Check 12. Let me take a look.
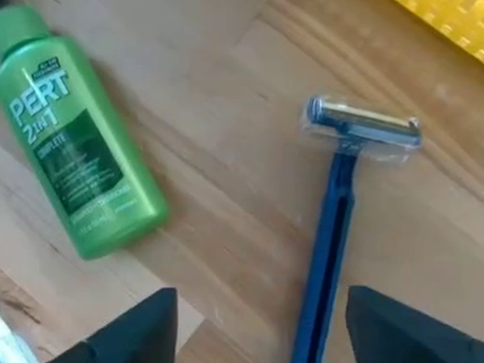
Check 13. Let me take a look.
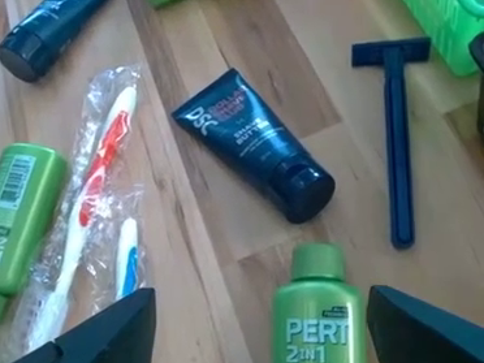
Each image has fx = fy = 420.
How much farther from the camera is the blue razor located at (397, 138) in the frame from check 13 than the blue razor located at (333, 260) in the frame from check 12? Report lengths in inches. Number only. 1.8
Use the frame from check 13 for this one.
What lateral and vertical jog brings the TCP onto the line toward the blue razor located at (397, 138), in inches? 2.7 right, 1.0 up
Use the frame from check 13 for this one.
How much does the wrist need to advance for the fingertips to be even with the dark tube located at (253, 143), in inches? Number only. 4.1
